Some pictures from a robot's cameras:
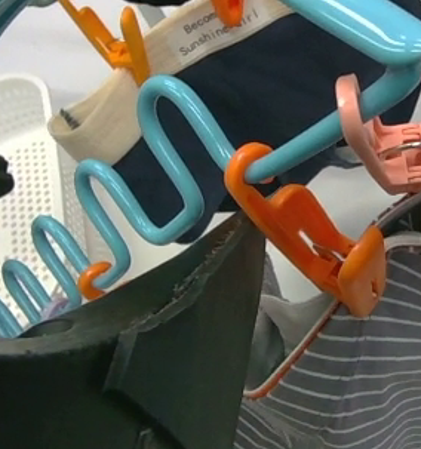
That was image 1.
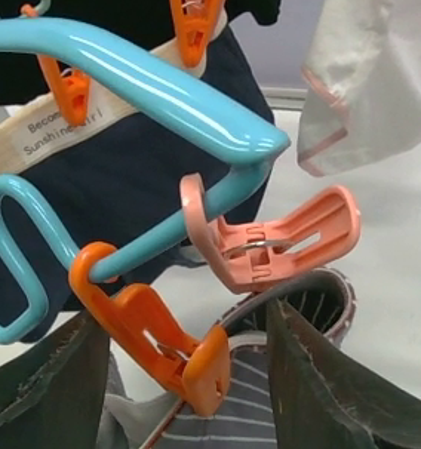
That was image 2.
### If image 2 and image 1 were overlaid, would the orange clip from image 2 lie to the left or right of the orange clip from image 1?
left

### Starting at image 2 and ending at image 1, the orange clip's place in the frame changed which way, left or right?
right

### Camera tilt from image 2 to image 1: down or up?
down

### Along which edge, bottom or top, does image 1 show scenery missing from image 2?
bottom

